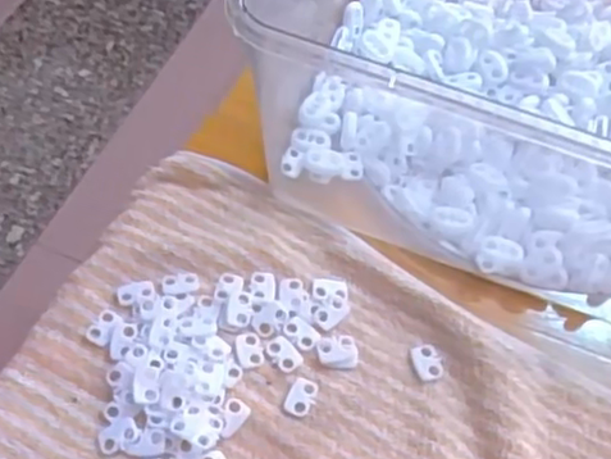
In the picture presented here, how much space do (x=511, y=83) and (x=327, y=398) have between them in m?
0.210

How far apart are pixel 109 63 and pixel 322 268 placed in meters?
0.830

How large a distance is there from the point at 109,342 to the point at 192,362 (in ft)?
0.137

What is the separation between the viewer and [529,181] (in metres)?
0.433

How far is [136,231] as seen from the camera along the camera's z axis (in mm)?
410

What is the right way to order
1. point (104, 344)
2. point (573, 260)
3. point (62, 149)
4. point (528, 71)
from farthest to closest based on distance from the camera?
point (62, 149) → point (528, 71) → point (573, 260) → point (104, 344)

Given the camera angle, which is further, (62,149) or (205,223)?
(62,149)

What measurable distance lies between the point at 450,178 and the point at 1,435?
0.859 ft

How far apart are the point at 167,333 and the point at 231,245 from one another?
6.1 centimetres

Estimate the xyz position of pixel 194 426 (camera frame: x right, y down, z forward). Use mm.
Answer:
(-50, 88, 350)

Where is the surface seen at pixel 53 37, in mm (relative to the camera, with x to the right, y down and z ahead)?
(-373, -281, 1162)

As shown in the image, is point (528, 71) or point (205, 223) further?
point (528, 71)

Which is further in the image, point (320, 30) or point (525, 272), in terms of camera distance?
point (320, 30)

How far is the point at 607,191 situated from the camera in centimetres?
42.6

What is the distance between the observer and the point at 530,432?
370mm

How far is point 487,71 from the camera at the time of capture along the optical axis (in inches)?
18.34

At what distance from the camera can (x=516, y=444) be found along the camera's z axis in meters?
0.364

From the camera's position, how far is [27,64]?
3.734 feet

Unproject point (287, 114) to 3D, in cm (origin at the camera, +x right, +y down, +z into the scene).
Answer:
(-1.0, -6.1, 43.2)

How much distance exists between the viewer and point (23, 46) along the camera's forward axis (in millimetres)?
1150

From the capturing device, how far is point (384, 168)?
43.9 cm

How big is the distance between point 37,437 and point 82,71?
2.847 ft

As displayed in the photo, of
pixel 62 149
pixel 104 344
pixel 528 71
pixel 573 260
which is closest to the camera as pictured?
pixel 104 344
